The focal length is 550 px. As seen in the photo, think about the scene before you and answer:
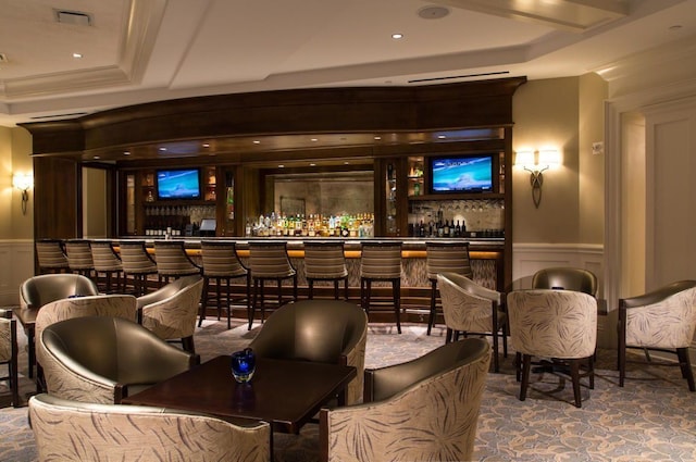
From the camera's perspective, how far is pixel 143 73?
671cm

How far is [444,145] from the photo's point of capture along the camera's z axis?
937 centimetres

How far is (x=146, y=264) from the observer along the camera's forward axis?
7.64 meters

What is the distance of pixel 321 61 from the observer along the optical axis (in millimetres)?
6336

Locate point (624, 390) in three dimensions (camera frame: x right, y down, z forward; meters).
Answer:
(2.21, 1.28, 4.41)

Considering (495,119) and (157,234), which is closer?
(495,119)

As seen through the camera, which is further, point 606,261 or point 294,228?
point 294,228

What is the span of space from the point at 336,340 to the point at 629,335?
8.76ft

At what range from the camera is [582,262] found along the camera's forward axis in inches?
249

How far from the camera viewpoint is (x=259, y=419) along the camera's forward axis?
2.08 metres

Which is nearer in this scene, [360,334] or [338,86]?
[360,334]

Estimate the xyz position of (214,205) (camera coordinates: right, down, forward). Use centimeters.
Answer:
(-271, -51, 1122)

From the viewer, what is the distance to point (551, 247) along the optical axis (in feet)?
21.2

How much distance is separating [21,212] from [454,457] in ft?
32.0

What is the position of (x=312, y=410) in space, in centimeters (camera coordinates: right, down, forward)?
(-15, 75, 232)

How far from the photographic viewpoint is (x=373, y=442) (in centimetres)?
188

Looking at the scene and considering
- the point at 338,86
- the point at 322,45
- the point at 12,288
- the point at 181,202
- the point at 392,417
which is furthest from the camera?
the point at 181,202

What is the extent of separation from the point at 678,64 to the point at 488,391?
3606mm

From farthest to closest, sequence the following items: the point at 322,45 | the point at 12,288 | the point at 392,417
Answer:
the point at 12,288, the point at 322,45, the point at 392,417

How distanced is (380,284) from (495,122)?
8.24 feet

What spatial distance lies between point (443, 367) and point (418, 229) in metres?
7.34

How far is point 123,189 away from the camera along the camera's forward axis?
11.7m

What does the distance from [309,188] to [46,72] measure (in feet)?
17.6
